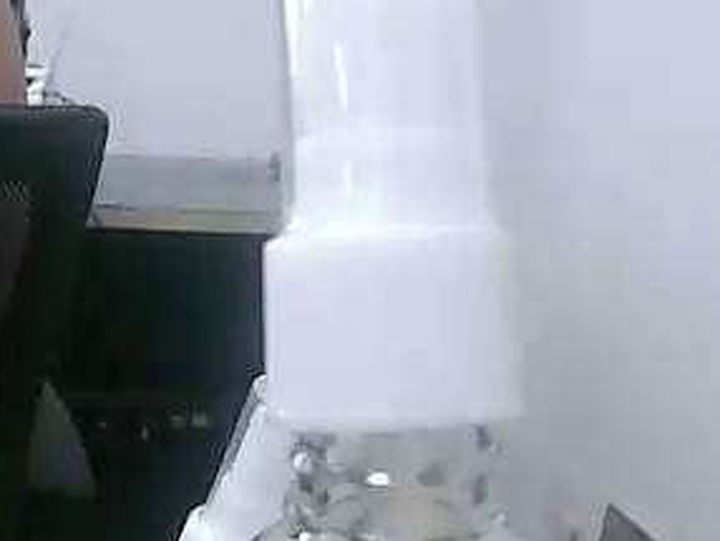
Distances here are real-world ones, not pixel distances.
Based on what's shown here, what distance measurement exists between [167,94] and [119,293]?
349mm

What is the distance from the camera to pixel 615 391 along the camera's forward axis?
54.01 inches

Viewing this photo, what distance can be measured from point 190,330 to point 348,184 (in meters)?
1.645

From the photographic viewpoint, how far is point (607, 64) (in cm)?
140.8

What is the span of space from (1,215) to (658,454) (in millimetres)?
886

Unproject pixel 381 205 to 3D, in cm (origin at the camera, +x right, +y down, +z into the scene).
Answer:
(0.2, -0.6, 10.7)

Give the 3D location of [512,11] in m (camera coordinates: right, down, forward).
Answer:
(0.212, -0.359, 1.660)

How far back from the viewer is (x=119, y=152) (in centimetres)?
189.2

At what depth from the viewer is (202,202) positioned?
5.280ft

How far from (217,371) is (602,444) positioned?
62.3 centimetres

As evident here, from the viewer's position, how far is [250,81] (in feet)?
6.087

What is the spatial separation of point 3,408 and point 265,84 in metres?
1.253

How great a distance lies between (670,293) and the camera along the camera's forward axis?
4.135ft

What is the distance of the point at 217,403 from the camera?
174.3 centimetres

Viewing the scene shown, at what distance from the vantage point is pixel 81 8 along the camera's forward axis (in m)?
1.850

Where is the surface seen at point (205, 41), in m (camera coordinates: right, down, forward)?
(-0.245, -0.359, 1.848)

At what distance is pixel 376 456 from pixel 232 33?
179.2 centimetres

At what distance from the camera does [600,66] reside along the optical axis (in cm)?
142.1
